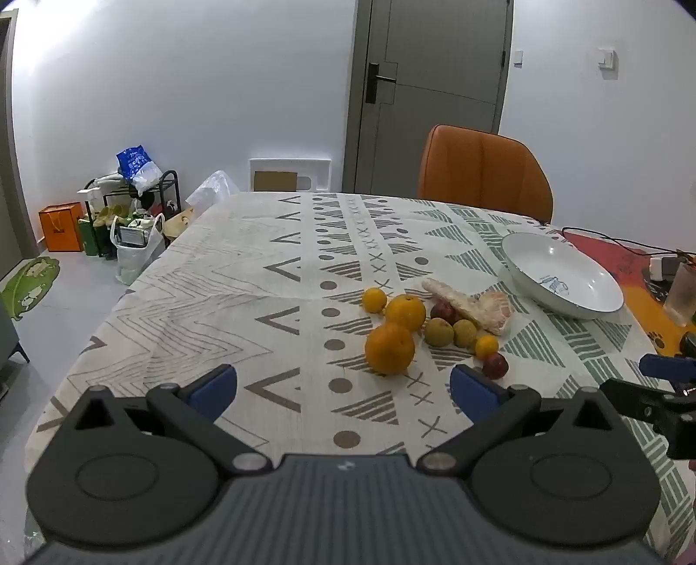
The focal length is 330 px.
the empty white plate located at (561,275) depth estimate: 422 mm
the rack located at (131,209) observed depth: 1585 mm
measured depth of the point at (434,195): 791 mm
